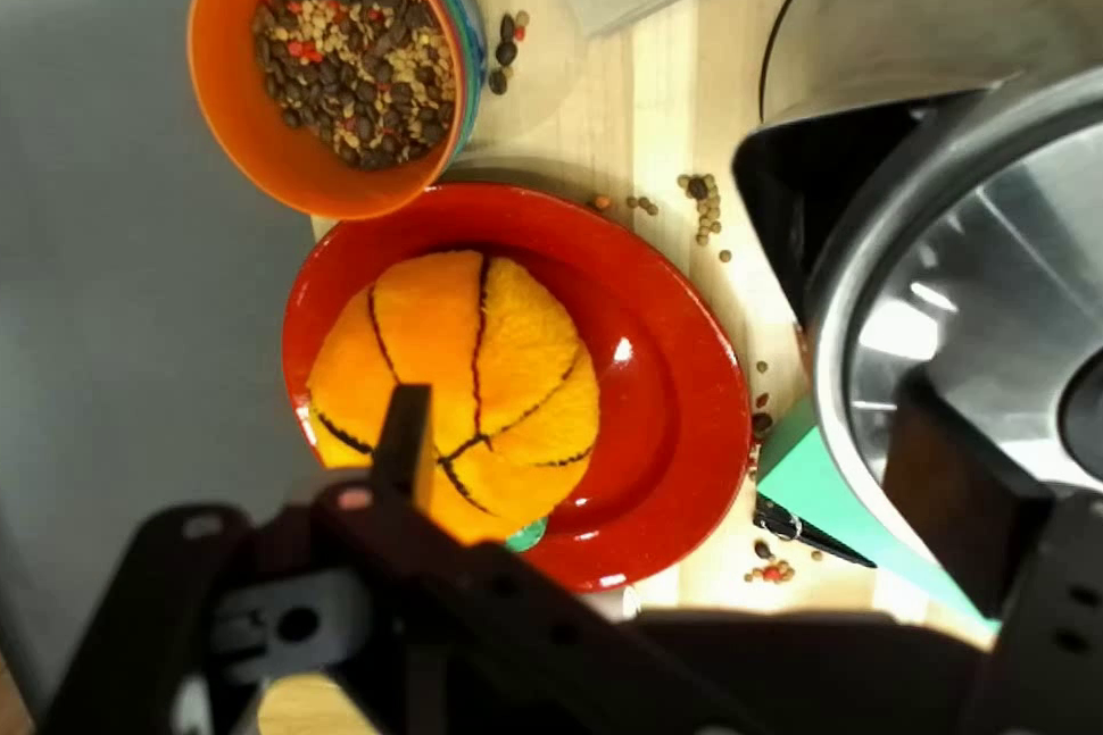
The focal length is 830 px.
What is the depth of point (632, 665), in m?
0.077
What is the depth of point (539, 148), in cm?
39.7
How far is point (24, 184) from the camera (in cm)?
185.3
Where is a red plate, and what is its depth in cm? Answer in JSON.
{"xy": [644, 509], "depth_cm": 46.1}
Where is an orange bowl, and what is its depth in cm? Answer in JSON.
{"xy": [280, 157], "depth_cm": 38.0}
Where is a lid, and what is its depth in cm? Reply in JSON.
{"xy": [1028, 273], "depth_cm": 14.7}
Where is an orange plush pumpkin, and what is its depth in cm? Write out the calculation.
Location: (457, 327)
Edges: (338, 318), (588, 457)
Size in pixels = √((588 − 338)² + (457 − 318)²) = 286 px
True size ≈ 13.2 cm
Depth = focal length × true size ÷ size in pixels = 830 × 13.2 ÷ 286 = 38.3 cm
